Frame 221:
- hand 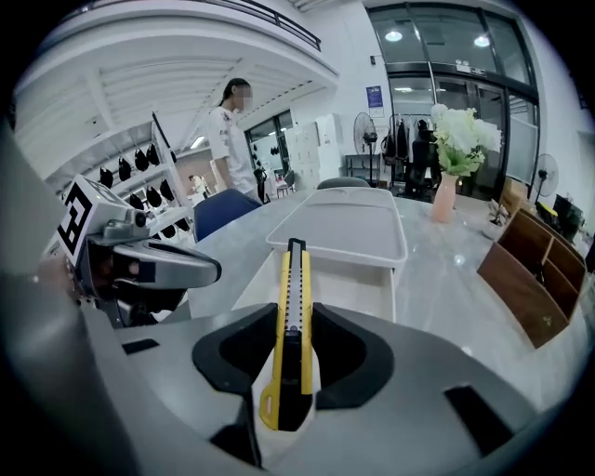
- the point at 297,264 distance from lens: 126 mm
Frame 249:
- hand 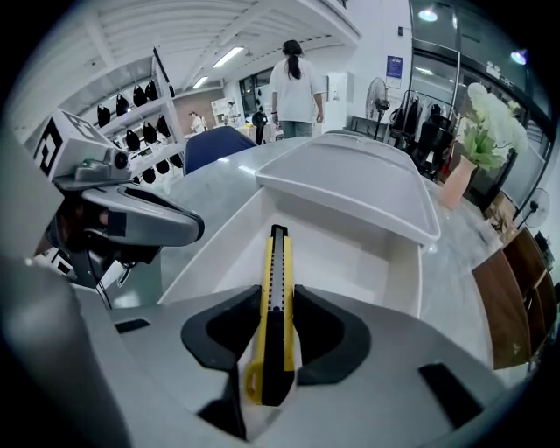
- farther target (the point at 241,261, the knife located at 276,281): The point at 241,261
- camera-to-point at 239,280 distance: 132 mm
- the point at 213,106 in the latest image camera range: 3118 mm
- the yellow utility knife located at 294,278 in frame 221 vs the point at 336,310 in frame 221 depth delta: 28 mm
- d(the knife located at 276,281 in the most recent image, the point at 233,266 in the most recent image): 59 mm
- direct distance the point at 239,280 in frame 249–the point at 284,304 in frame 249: 57 mm
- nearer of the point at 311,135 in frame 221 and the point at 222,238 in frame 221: The point at 222,238 in frame 221
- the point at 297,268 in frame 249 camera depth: 138 mm
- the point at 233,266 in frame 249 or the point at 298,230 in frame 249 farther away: The point at 298,230 in frame 249
